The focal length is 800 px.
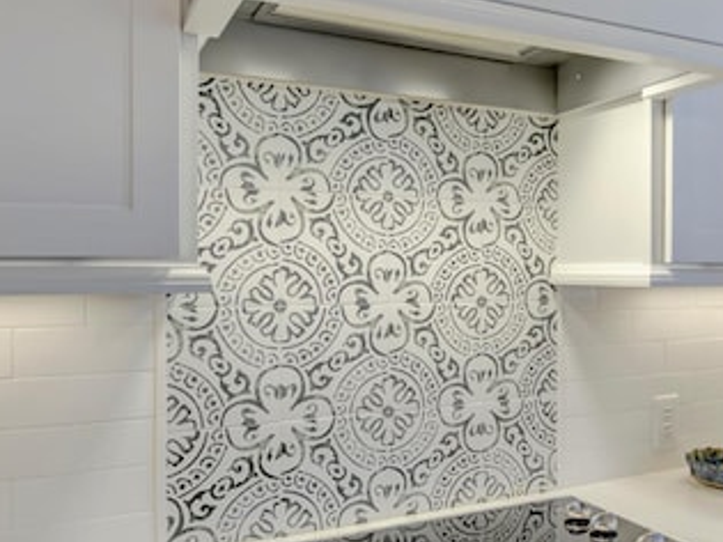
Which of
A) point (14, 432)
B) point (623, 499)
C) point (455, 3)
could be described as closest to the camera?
point (455, 3)

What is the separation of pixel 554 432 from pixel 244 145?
0.85 metres

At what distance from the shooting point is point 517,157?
1.60 metres

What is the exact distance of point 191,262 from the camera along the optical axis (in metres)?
1.10

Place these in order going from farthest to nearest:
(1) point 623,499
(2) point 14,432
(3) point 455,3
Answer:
(1) point 623,499 → (2) point 14,432 → (3) point 455,3

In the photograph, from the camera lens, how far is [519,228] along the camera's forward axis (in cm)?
161

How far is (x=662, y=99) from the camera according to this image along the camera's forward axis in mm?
1356

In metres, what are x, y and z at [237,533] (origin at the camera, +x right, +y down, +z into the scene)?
(-0.20, 0.44, 1.42)

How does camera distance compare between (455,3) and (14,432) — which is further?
(14,432)

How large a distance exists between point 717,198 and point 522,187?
391mm

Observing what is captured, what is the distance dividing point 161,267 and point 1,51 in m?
0.31

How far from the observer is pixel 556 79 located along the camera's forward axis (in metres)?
1.58

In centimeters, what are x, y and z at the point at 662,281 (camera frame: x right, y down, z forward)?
(54, 2, 137)

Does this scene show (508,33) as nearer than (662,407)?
Yes

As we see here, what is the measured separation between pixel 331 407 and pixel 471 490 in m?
0.35

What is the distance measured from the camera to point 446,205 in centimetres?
155

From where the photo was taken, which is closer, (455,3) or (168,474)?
(455,3)

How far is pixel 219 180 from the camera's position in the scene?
1391 mm

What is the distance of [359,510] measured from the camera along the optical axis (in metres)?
1.50

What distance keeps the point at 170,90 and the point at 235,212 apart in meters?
0.35

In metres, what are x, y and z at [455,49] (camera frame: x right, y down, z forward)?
(0.18, -0.42, 1.48)

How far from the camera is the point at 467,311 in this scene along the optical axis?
5.13ft

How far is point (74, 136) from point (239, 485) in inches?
26.3
